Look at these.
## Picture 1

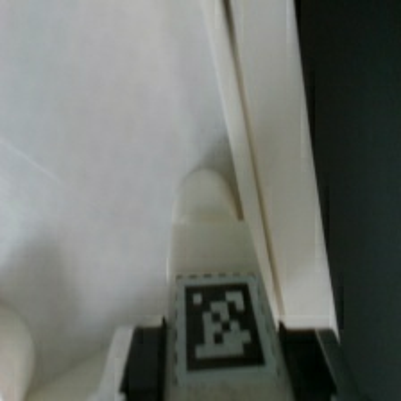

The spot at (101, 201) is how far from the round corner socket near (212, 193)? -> Roughly 2.2 inches in a straight line.
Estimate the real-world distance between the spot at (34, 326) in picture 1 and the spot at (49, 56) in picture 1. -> Straight line: 3.2 inches.
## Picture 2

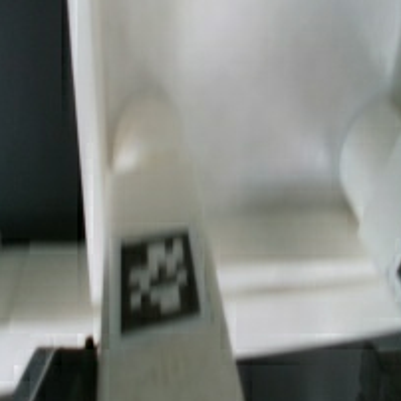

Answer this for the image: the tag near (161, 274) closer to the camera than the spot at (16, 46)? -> Yes.
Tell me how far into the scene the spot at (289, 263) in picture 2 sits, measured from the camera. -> Around 6.0 inches.
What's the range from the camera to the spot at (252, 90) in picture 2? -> I'd say 5.9 inches.
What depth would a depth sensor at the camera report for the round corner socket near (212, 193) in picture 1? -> I'd say 4.9 inches.
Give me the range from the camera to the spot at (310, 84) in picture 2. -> It's roughly 6.0 inches from the lens.
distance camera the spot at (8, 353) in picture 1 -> 5.4 inches, roughly.
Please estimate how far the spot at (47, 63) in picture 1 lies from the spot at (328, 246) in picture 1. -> They're about 5.7 inches apart.
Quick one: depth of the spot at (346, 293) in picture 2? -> Somewhere near 6.4 inches.
